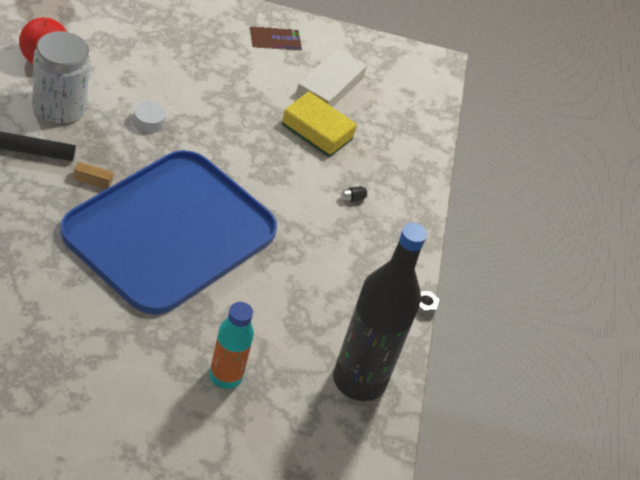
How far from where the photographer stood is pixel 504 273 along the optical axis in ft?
9.591

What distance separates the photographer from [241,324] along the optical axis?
1.598 metres

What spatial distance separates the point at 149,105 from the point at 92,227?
0.838 ft

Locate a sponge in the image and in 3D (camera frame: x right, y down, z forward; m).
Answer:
(319, 124), at (-0.001, -0.181, 2.009)

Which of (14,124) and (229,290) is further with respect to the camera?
(14,124)

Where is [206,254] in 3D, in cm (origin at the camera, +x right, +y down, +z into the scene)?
(-16.2, 2.1, 183.0)

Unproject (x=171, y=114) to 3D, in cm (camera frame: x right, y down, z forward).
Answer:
(-23.3, -19.7, 201.0)

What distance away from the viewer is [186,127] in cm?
199.7

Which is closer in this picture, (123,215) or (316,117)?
(123,215)

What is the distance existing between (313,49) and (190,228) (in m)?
0.481

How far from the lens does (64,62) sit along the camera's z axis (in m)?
1.862

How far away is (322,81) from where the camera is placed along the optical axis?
2.088 metres

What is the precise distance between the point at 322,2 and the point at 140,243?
1.778 m

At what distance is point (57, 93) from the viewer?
189.6 centimetres

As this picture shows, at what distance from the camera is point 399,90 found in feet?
7.069

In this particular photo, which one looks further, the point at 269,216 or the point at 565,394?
the point at 565,394

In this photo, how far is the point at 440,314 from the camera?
280.5 cm

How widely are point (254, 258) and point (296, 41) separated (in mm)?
501
